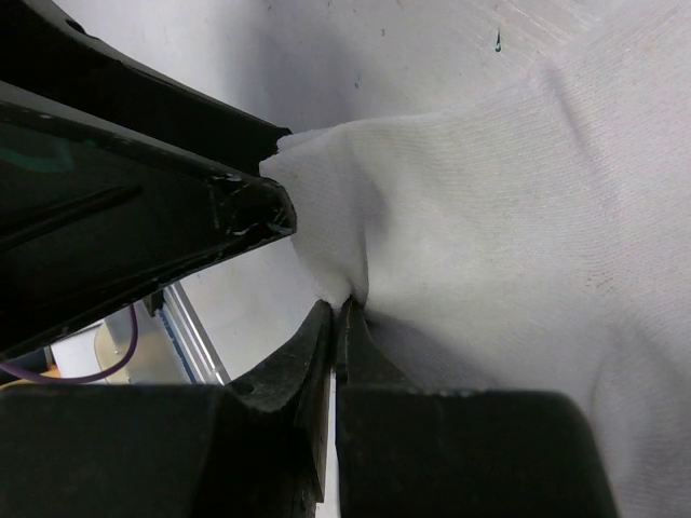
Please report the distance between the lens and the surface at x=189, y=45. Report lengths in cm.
20.8cm
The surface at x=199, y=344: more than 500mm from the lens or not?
no
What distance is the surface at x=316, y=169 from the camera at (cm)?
12.8cm
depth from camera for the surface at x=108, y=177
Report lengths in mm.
91mm
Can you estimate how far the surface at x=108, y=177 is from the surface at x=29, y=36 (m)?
0.070m
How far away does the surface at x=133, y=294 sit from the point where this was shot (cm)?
10.1cm
